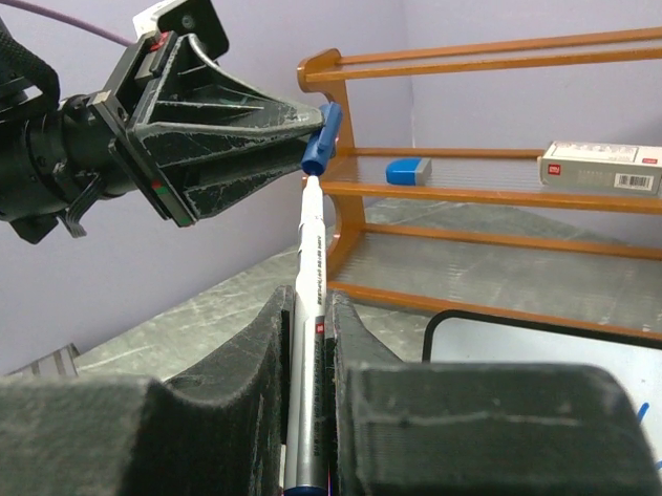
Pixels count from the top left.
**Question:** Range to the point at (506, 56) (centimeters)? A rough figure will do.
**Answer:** I'd say 43 cm.

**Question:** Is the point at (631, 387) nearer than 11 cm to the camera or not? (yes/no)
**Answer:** No

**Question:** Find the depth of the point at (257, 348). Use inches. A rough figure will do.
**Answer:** About 4 in.

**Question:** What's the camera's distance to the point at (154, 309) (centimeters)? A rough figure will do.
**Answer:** It's 71 cm away.

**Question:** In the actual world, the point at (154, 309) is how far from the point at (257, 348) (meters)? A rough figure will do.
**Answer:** ~0.68 m

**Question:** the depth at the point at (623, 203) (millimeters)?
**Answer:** About 446 mm from the camera.

